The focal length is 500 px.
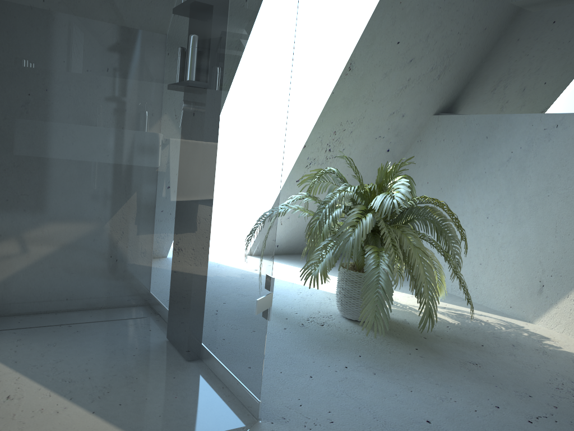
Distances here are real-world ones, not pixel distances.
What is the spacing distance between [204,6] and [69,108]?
0.41 metres

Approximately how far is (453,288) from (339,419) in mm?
2048

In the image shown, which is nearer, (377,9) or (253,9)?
(253,9)

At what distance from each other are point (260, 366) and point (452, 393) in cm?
84

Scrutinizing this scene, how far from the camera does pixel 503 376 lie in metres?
2.12

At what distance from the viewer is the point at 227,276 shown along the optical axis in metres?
1.26

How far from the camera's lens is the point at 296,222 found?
3.96 meters

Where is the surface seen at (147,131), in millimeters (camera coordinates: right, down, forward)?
(-255, -154, 908)

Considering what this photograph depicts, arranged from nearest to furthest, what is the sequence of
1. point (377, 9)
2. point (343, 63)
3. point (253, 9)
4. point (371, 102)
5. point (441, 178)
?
1. point (253, 9)
2. point (377, 9)
3. point (343, 63)
4. point (371, 102)
5. point (441, 178)

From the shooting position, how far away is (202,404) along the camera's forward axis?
1.24 meters

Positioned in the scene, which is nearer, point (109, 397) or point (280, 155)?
point (109, 397)

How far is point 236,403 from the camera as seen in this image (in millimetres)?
1417

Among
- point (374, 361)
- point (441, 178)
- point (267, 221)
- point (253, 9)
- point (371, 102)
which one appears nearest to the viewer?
point (253, 9)

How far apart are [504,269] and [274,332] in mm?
1606

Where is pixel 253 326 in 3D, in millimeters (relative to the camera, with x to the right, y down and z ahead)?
(-99, 323, 1445)

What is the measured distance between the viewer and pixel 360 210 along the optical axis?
7.91 ft

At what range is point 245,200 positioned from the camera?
1.29m

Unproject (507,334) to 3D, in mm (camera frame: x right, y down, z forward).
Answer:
(1189, 642, 2680)

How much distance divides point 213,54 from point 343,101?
2225mm

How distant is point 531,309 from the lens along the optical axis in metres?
2.94

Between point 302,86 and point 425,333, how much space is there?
1.80 m

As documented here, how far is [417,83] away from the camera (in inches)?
131

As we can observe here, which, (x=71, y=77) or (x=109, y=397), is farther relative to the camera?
(x=109, y=397)
